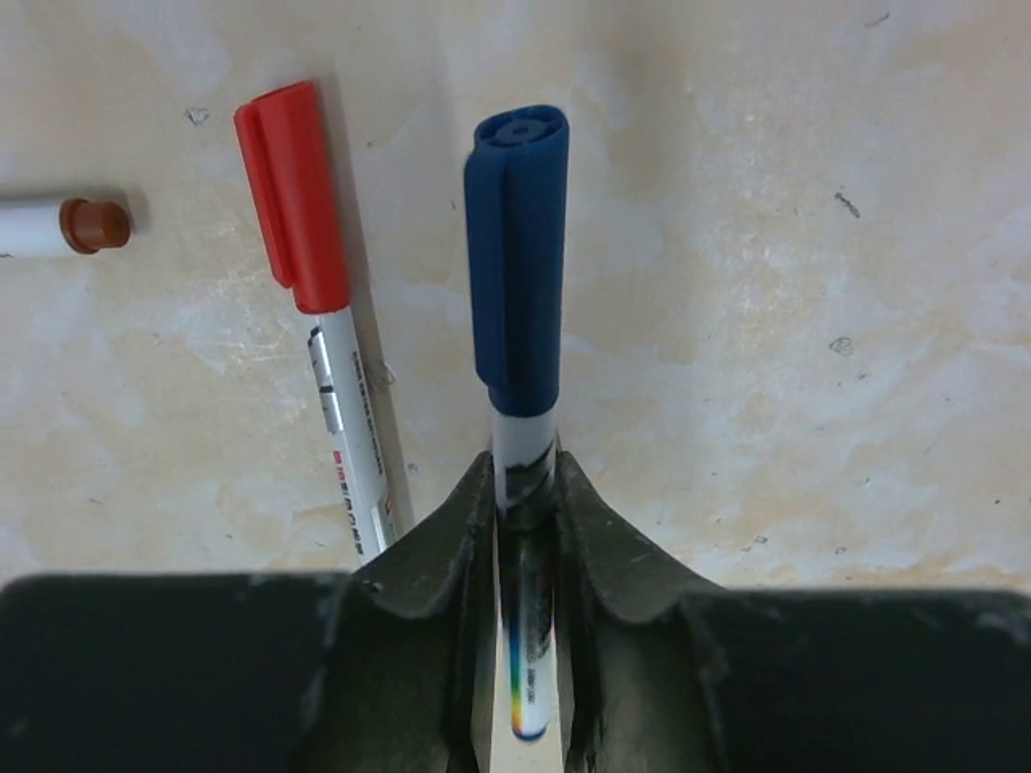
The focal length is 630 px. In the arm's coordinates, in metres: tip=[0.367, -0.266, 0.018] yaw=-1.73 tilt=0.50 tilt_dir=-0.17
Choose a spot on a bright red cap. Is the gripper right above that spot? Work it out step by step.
Bright red cap: at (281, 132)
Going straight down, the gripper lands at: (527, 468)
Offset right in the picture ≈ -0.042 m
Offset up in the picture ≈ 0.074 m
Picture right, in the arm's axes = (cos(yaw), sin(yaw)) = (cos(-1.73), sin(-1.73)) = (-0.159, -0.987)
Picture up, in the arm's axes = (-sin(yaw), cos(yaw)) = (0.987, -0.159)
Move = offset right · picture right + offset up · picture up = -0.042 · (-0.159, -0.987) + 0.074 · (0.987, -0.159) = (0.080, 0.030) m
Goal = tip + move = (0.367, -0.266) + (0.080, 0.030) = (0.447, -0.236) m
Length of the move = √(0.080² + 0.030²) = 0.085 m
Lined up (within 0.02 m)? 0.085 ≥ 0.02, so no
